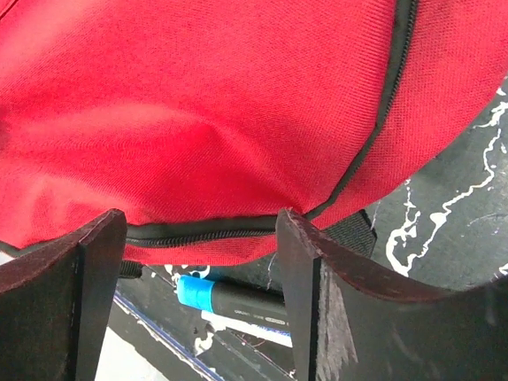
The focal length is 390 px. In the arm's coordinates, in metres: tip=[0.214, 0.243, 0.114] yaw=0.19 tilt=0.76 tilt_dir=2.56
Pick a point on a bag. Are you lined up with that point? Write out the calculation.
Bag: pixel (201, 92)
Spot straight below the gripper: (221, 202)
Error right in the image: about -0.017 m
Error up in the image: about 0.042 m
Image right, in the arm's axes = (cos(yaw), sin(yaw)) = (cos(0.19), sin(0.19)) = (0.982, 0.189)
Image up, in the arm's axes = (-sin(yaw), cos(yaw)) = (-0.189, 0.982)
Move = error right * image right + error up * image up = -0.017 * (0.982, 0.189) + 0.042 * (-0.189, 0.982) = (-0.025, 0.038) m
Target = tip + move = (0.214, 0.243) + (-0.025, 0.038) = (0.189, 0.281) m
Distance to move = sqrt((-0.025)^2 + 0.038^2) = 0.045 m
Lined up (within 0.02 m)? 0.045 >= 0.02, so no
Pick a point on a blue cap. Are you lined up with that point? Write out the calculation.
Blue cap: pixel (194, 287)
Spot straight below the gripper: (221, 202)
Error right in the image: about -0.071 m
Error up in the image: about -0.122 m
Image right, in the arm's axes = (cos(yaw), sin(yaw)) = (cos(0.19), sin(0.19)) = (0.982, 0.189)
Image up, in the arm's axes = (-sin(yaw), cos(yaw)) = (-0.189, 0.982)
Move = error right * image right + error up * image up = -0.071 * (0.982, 0.189) + (-0.122) * (-0.189, 0.982) = (-0.047, -0.133) m
Target = tip + move = (0.214, 0.243) + (-0.047, -0.133) = (0.167, 0.110) m
Distance to move = sqrt((-0.047)^2 + (-0.133)^2) = 0.141 m
Lined up (within 0.02 m)? 0.141 >= 0.02, so no
